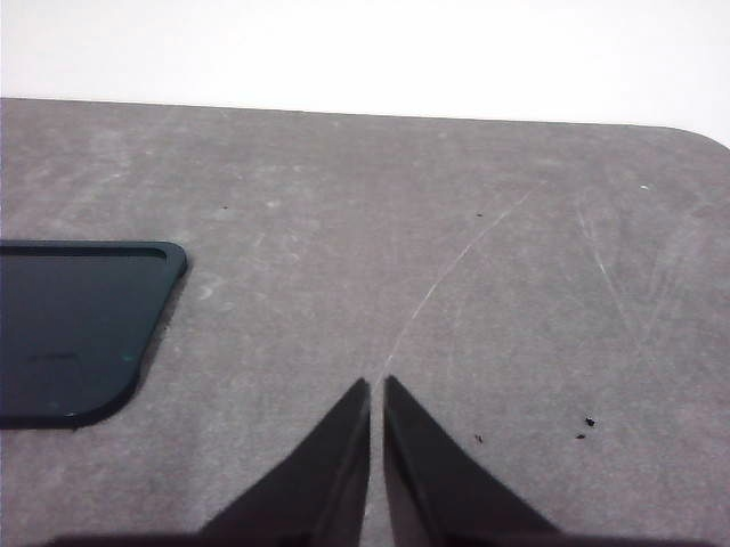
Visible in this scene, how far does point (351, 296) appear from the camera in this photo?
1.146 feet

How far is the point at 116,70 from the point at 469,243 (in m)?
0.513

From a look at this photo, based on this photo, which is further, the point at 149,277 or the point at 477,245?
the point at 477,245

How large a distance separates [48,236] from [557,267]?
386 mm

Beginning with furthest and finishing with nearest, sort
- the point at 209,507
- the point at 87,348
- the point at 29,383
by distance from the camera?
the point at 87,348
the point at 29,383
the point at 209,507

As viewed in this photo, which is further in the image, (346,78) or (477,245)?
(346,78)

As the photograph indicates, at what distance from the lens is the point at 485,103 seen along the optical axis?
2.241 ft

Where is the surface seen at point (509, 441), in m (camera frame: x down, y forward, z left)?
(0.084, 0.256, -0.067)

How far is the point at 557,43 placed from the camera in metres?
0.646

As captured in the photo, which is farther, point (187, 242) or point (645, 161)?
point (645, 161)

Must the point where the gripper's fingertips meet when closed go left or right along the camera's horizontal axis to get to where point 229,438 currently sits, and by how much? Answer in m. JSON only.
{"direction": "left", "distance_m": 0.070}

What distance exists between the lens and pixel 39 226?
39.9 cm

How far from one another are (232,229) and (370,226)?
0.370ft

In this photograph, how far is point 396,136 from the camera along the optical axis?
630 millimetres

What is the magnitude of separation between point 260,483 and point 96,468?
193mm

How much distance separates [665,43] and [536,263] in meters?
0.446

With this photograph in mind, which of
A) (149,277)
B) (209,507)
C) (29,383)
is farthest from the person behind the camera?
(149,277)

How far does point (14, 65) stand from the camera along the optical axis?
636 mm

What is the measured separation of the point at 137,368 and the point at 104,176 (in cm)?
27.8

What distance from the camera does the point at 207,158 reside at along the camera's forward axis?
1.737ft

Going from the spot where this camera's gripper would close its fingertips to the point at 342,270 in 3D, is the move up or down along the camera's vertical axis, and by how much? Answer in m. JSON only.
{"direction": "up", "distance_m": 0.031}

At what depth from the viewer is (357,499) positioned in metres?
0.098

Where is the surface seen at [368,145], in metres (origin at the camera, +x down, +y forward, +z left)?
(-0.147, 0.597, 0.006)

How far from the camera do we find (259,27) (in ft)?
2.054

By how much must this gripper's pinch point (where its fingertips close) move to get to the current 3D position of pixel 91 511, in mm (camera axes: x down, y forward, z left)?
(69, 90, 118)

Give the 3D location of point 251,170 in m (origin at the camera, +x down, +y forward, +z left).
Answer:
(-0.102, 0.515, 0.123)

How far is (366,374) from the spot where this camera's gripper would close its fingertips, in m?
0.168
